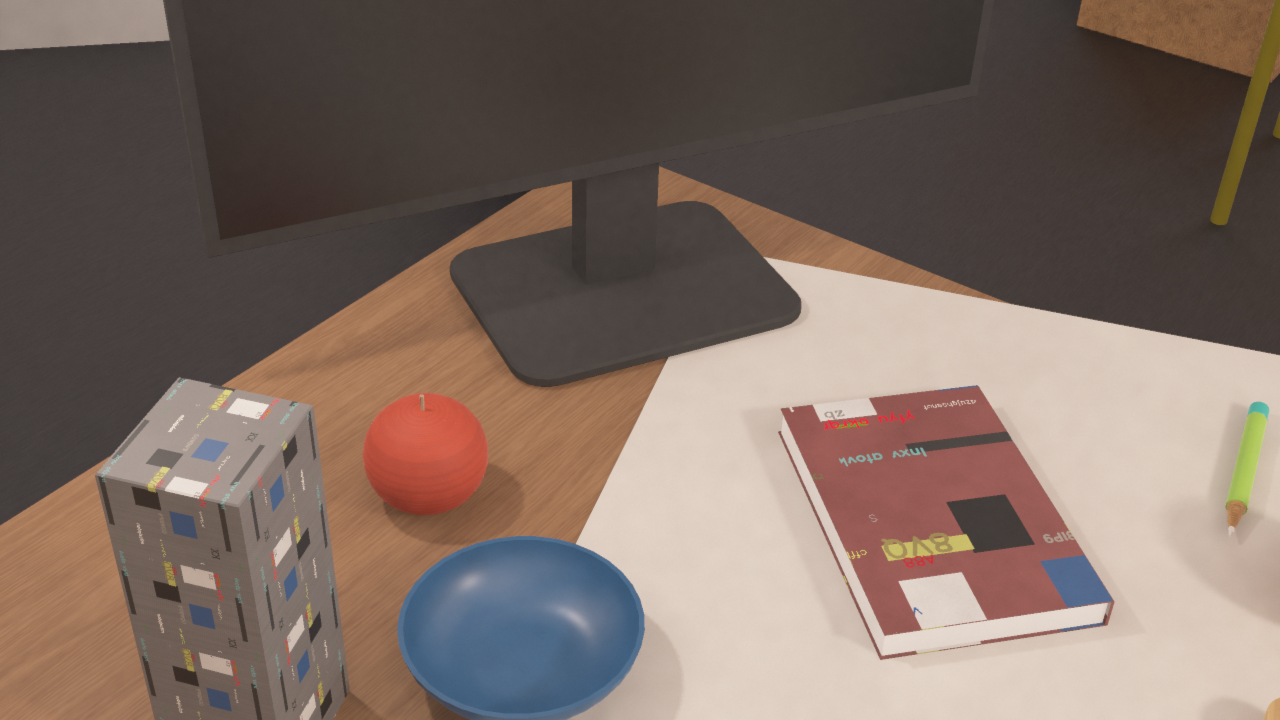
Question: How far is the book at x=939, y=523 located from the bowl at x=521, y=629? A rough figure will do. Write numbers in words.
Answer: twenty-five centimetres

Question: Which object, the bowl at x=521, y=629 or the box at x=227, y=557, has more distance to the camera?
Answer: the bowl

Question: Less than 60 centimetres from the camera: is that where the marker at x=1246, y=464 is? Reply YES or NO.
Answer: NO

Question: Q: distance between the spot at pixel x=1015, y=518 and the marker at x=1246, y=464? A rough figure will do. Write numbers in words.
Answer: seventeen centimetres

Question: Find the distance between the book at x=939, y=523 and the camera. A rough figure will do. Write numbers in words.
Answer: ninety-one centimetres

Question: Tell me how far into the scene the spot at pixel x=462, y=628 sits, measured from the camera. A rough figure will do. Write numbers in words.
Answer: eighty-five centimetres

